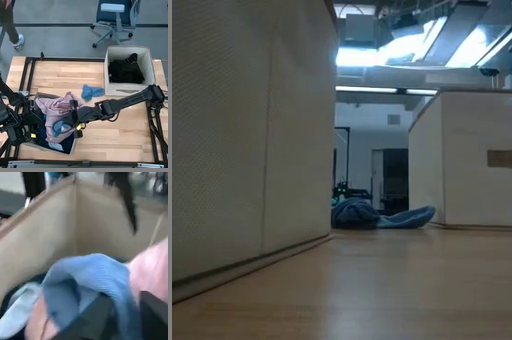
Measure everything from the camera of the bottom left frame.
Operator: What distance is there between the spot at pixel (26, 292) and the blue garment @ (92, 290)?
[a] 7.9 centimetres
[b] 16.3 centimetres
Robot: [b] 16.3 centimetres
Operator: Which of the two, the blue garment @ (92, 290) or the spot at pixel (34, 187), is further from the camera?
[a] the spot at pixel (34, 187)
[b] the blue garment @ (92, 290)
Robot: [a] the spot at pixel (34, 187)
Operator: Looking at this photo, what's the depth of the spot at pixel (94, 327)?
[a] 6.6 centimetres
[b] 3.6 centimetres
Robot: [a] 6.6 centimetres
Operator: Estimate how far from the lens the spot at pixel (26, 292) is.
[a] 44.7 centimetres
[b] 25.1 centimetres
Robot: [b] 25.1 centimetres
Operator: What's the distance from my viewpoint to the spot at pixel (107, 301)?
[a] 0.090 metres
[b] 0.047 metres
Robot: [a] 0.090 metres
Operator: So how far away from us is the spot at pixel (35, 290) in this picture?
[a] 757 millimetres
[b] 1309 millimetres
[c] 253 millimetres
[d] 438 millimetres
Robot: [c] 253 millimetres
